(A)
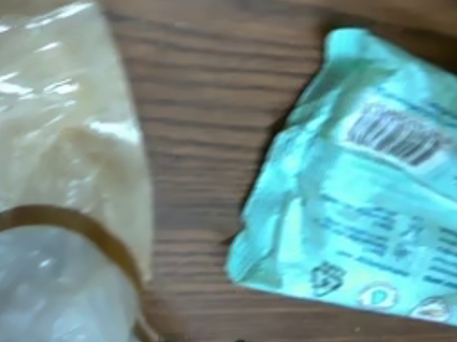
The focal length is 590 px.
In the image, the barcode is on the right.
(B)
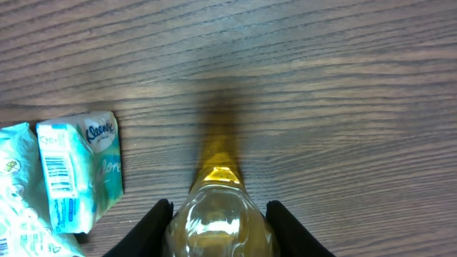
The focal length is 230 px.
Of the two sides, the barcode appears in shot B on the left.
